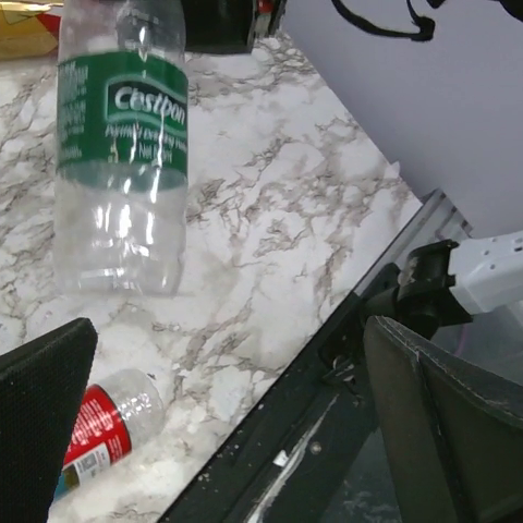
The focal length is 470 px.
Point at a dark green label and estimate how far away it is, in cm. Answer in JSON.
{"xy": [120, 87], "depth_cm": 21.3}
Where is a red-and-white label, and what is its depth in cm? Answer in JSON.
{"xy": [101, 444], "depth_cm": 33.8}
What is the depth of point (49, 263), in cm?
42.6
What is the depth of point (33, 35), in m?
0.451
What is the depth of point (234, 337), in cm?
49.5
